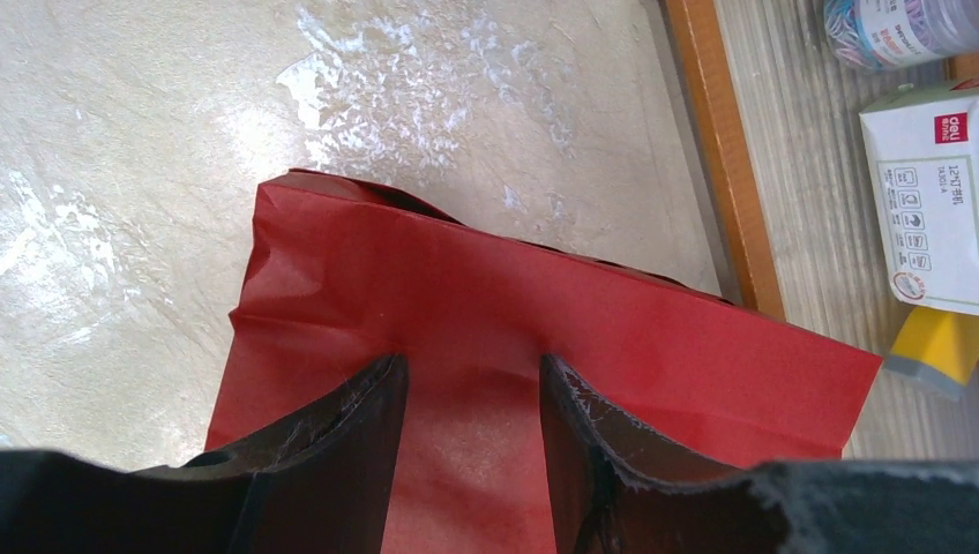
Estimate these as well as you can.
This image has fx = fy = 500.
To make the centring error on the white box near (919, 121) worse, should the camera be rotated right or left?
Left.

To tow the white box near (919, 121) further from the centre of the photo, which side of it should the rope be tied to, left or right?
Right.

